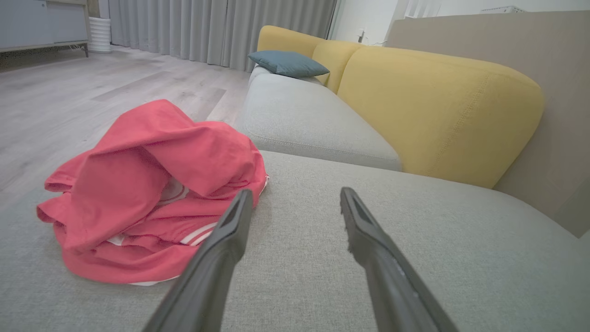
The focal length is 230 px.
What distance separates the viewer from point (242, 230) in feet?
0.28

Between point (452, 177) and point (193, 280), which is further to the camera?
point (452, 177)

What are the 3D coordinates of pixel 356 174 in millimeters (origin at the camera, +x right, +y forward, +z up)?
(131, 476, 5)

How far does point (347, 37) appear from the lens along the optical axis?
97.47 inches

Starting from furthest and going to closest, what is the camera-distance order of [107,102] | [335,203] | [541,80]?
[107,102] > [541,80] > [335,203]

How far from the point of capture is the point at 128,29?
300.3 centimetres

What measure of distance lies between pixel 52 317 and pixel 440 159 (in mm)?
852

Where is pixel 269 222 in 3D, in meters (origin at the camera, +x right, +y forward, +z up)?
(-0.033, 0.293, -0.060)

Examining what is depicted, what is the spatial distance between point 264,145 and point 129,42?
379.1 centimetres

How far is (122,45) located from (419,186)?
4.21 m

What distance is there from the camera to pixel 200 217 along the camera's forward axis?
0.24m

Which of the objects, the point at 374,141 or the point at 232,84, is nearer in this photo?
the point at 374,141

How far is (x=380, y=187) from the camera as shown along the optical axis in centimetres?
43.9

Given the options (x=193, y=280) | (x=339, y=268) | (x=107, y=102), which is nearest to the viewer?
(x=193, y=280)

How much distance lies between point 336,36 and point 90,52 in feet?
9.51

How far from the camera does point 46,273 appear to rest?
0.621 ft

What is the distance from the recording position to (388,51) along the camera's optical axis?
1.13 meters

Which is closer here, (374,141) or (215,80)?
(374,141)

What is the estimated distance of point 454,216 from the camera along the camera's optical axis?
1.317 ft

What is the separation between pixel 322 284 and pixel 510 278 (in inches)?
11.16

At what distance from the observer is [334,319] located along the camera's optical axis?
212 millimetres

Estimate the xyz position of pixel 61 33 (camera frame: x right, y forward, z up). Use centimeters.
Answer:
(-206.3, 184.5, 126.7)

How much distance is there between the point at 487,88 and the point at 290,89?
0.80 metres
